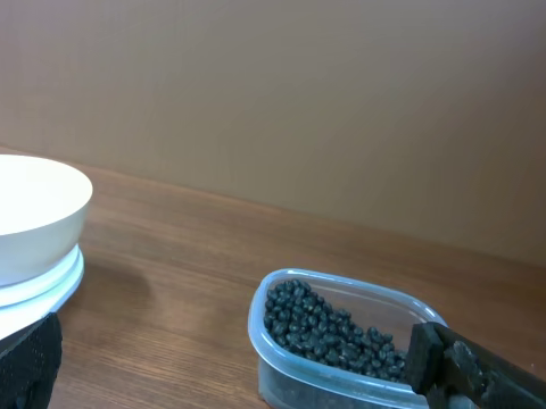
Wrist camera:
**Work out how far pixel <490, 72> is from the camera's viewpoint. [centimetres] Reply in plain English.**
53.7 cm from the camera.

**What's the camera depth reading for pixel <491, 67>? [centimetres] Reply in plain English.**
Its depth is about 53.4 cm.

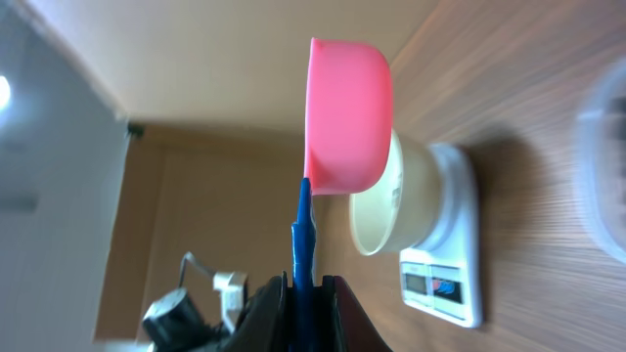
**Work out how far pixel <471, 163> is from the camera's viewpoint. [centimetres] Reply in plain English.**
38.3 cm from the camera.

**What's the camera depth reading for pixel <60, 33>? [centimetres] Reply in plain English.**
Its depth is about 70.8 cm.

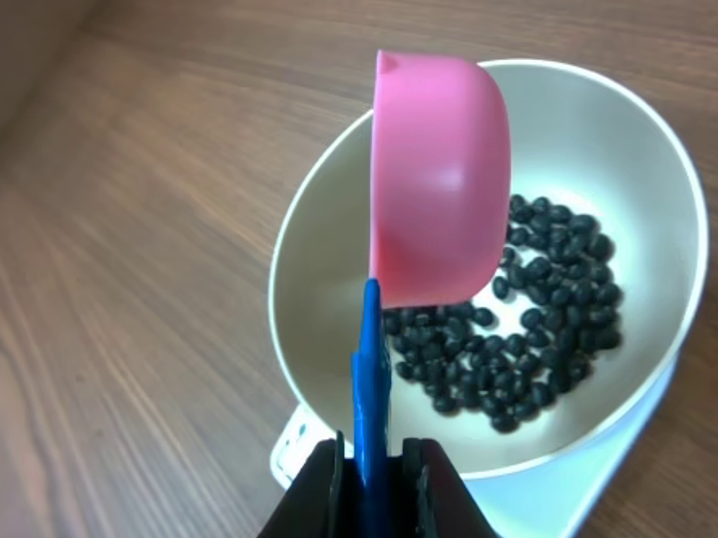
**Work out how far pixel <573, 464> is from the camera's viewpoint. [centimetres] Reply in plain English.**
21.7 cm from the camera.

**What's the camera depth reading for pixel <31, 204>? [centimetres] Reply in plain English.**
Its depth is about 61.6 cm.

